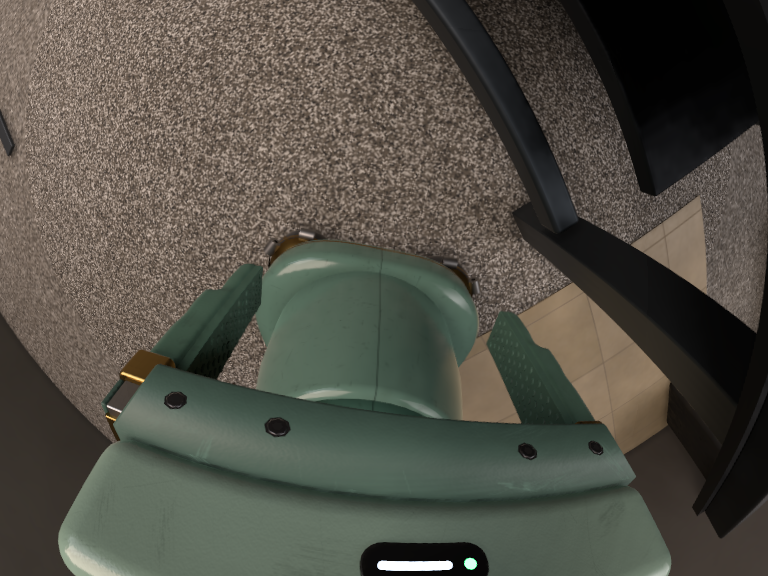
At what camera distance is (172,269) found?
864 mm

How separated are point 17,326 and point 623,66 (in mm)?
2343

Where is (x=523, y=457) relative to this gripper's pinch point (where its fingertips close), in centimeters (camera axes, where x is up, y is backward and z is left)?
(-2.6, 9.4, -3.0)

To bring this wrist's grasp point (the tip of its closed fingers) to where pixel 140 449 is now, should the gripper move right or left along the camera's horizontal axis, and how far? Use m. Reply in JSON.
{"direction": "left", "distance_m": 0.039}

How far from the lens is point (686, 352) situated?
10.36 inches

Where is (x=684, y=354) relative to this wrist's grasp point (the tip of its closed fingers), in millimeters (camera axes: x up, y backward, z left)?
(-66, -114, -340)

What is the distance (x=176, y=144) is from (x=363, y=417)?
93.2cm

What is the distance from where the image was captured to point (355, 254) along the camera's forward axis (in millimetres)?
605

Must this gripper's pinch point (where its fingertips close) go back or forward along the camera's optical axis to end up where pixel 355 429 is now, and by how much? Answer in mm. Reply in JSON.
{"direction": "back", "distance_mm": 94}

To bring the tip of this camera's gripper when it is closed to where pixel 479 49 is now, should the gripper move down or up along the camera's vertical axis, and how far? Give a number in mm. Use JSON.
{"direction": "up", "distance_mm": 390}

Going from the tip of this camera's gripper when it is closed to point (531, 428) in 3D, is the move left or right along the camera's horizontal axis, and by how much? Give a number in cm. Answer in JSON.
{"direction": "right", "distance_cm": 3.5}

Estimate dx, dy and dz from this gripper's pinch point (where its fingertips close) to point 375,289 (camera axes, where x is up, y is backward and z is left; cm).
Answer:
(0.7, -39.0, 1.3)

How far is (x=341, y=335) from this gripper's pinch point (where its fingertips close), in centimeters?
29.5

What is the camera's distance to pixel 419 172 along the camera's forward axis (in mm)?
768

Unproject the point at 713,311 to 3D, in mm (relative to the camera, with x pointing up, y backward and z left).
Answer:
(-28, -265, -397)

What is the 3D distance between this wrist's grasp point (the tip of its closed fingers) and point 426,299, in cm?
45.5

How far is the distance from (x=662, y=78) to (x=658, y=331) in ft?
1.176

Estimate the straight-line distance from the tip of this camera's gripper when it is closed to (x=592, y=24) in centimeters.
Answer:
45.2

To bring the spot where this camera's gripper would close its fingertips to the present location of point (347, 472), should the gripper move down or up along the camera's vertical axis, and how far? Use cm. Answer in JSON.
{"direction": "down", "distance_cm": 2.2}

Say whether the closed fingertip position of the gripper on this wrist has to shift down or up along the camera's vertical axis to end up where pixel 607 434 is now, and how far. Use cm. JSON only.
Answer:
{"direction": "down", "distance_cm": 2.8}
